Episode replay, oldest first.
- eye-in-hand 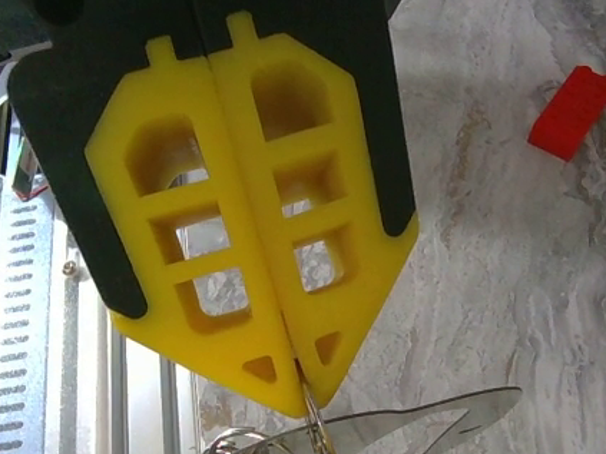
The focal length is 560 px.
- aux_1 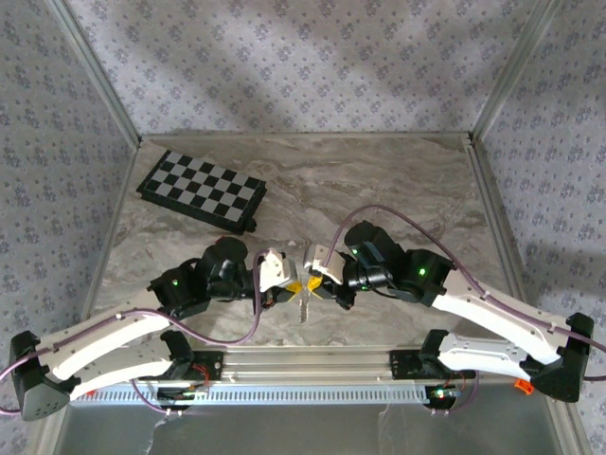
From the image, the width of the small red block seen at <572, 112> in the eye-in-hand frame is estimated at 0.033 m.
